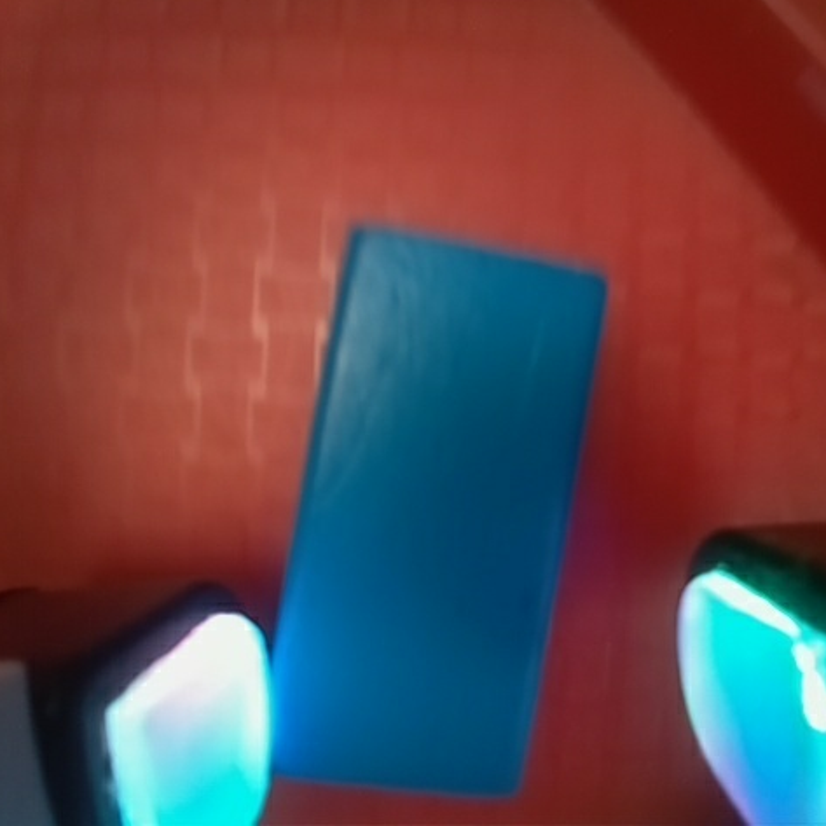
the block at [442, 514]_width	0.04m
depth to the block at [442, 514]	0.08m
